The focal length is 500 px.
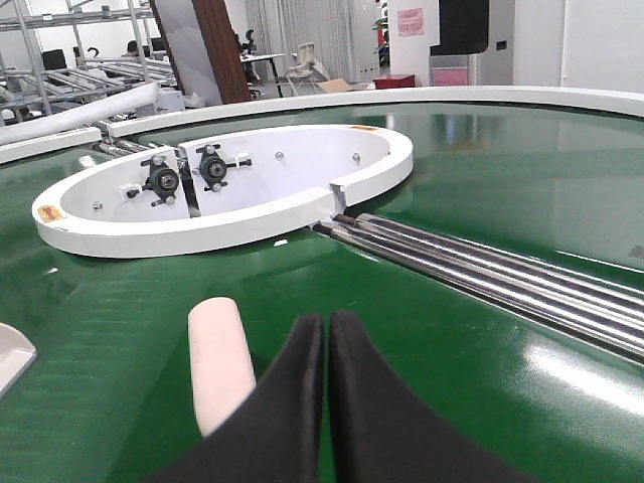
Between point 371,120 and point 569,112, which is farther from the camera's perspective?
point 371,120

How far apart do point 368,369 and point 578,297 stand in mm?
422

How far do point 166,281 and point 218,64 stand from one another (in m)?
1.643

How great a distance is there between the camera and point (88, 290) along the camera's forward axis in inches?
22.22

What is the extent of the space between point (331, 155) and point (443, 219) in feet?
1.621

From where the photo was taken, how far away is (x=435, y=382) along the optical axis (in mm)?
363

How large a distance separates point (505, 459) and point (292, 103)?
5.031ft

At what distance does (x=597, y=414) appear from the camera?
319 mm

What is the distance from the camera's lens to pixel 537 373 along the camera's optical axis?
1.185ft

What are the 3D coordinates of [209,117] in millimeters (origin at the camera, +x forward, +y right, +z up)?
(1657, -372, 353)

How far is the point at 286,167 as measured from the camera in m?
1.154

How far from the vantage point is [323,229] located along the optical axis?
663 mm

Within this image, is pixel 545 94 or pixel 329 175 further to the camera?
pixel 545 94

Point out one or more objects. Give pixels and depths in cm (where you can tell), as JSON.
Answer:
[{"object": "steel rollers", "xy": [483, 268], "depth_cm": 51.5}, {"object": "white ring housing", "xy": [231, 191]}, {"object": "broom", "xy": [221, 363], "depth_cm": 31.8}]

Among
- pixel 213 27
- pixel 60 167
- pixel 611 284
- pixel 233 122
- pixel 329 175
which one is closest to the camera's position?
pixel 611 284

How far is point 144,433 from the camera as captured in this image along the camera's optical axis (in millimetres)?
350

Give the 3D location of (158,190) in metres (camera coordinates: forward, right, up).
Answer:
(1.042, -0.341, 0.068)

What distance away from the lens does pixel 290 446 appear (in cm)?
6.6
